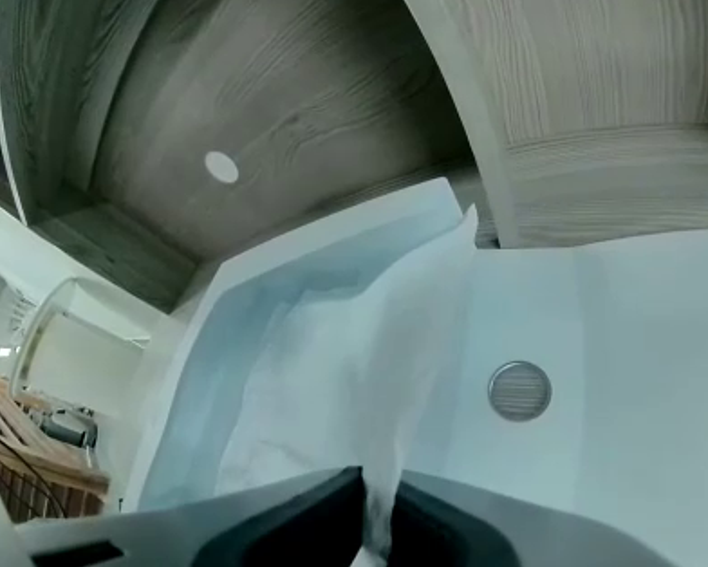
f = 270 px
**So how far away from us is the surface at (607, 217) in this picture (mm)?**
126 mm

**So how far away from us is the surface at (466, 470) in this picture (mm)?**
99 mm

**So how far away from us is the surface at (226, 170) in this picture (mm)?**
338 mm

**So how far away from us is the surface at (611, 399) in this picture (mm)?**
82 mm

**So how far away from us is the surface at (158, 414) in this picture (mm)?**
176 mm

